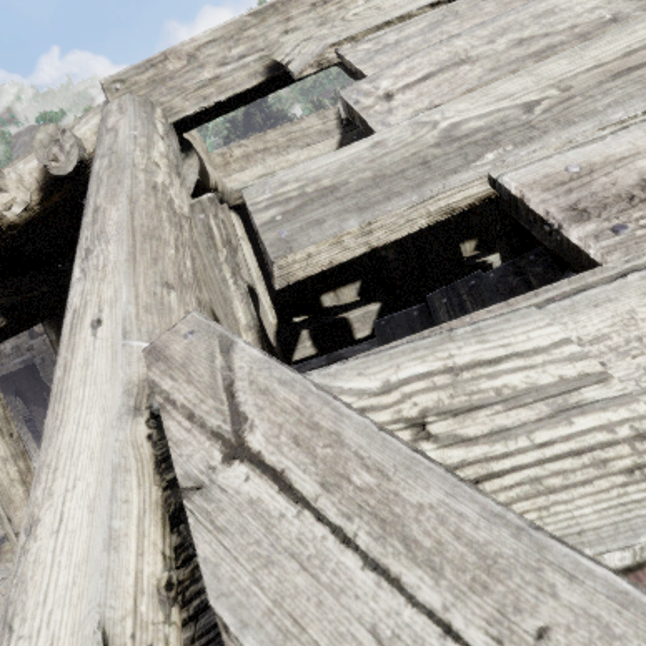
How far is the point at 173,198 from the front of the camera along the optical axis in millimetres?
2525

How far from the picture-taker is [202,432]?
38.3 inches

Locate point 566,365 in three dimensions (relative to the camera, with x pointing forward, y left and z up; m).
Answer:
(1.17, -0.51, -0.10)

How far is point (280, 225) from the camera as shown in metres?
1.99

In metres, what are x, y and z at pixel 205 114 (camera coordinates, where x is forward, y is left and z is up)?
(3.75, 0.83, 1.43)

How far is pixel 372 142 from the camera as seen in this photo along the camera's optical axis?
2.23 metres

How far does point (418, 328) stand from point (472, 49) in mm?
1540

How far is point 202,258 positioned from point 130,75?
136 centimetres

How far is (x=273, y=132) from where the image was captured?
808 centimetres

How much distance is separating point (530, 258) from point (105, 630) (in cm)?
302

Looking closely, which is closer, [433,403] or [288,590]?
[288,590]

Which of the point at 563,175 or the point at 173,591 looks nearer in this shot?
the point at 173,591

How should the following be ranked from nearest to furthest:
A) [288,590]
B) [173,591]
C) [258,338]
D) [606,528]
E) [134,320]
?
[288,590] < [606,528] < [173,591] < [134,320] < [258,338]

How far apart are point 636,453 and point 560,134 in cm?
125

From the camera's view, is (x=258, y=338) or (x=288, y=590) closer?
(x=288, y=590)

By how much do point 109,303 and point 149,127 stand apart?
185 cm

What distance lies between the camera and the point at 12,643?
0.89 metres

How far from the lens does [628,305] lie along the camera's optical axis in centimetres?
126

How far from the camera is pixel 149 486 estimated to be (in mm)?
1131

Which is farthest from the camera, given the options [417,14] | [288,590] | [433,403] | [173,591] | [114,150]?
[417,14]

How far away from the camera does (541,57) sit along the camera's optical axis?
2.31 metres

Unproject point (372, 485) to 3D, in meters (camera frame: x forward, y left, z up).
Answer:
(0.87, -0.08, -0.27)

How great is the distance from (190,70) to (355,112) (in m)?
1.60
